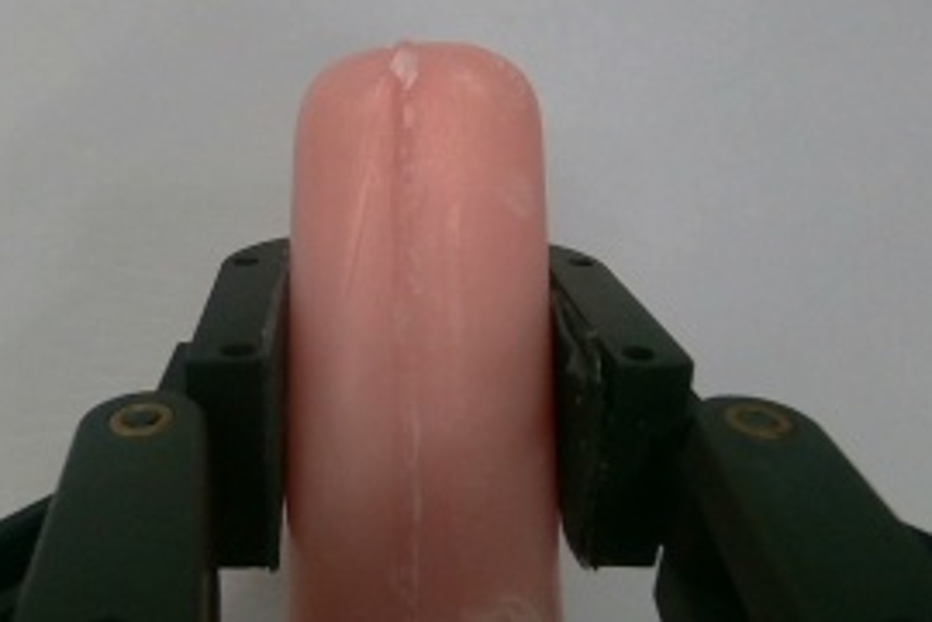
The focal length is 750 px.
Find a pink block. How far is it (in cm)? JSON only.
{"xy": [422, 488], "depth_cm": 7.0}
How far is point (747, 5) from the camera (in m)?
0.16
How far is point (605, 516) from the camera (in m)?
0.08
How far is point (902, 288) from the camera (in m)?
0.15
